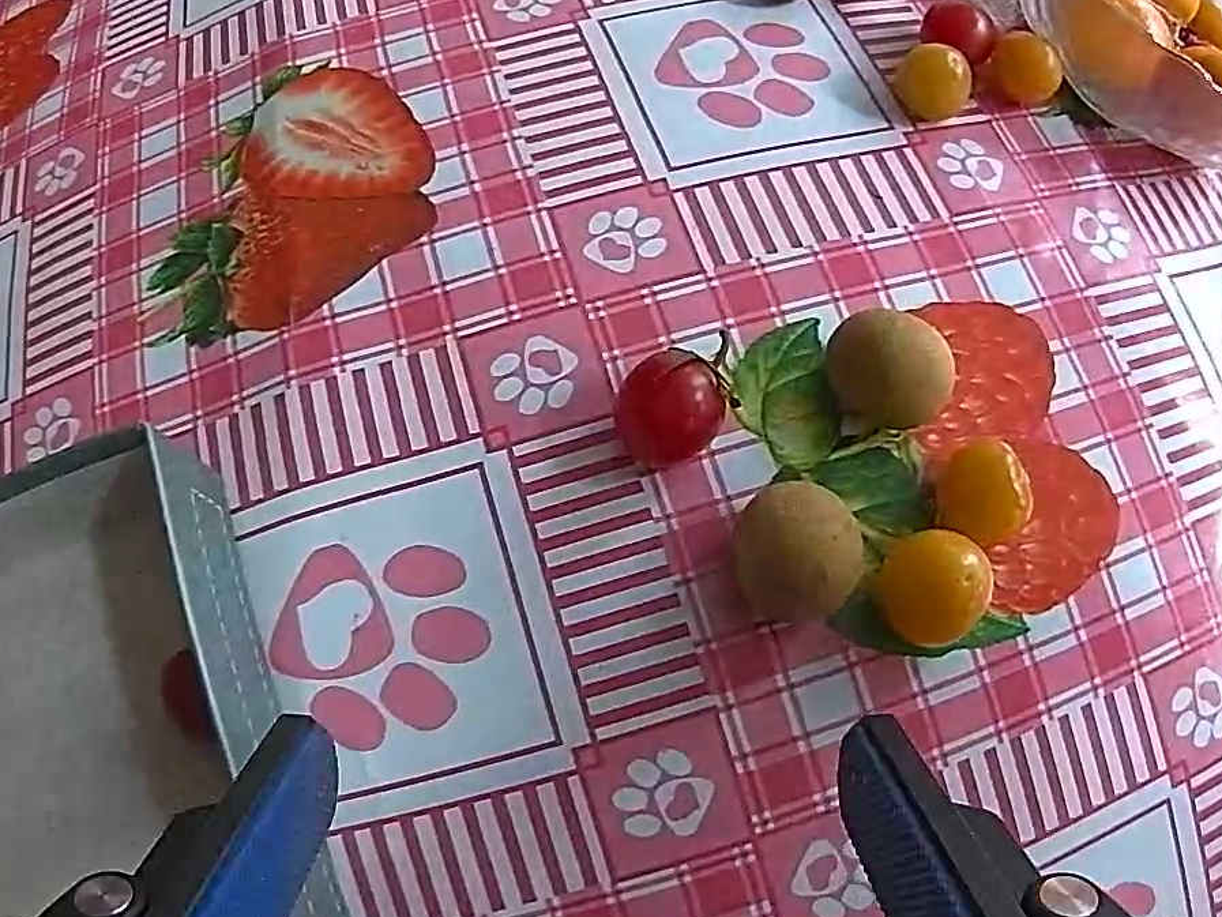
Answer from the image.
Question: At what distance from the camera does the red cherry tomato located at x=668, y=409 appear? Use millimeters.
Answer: The distance from the camera to the red cherry tomato located at x=668, y=409 is 163 millimeters.

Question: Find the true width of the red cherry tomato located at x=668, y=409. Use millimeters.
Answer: The span of the red cherry tomato located at x=668, y=409 from edge to edge is 24 millimeters.

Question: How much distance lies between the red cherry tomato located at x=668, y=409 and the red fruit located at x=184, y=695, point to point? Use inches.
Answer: As the crow flies, the red cherry tomato located at x=668, y=409 to the red fruit located at x=184, y=695 is 4.4 inches.

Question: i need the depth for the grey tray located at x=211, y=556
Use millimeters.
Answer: Relative to the camera, the grey tray located at x=211, y=556 sits at a depth of 156 millimeters.

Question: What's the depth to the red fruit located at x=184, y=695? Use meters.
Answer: The red fruit located at x=184, y=695 lies at roughly 0.153 meters from the camera.

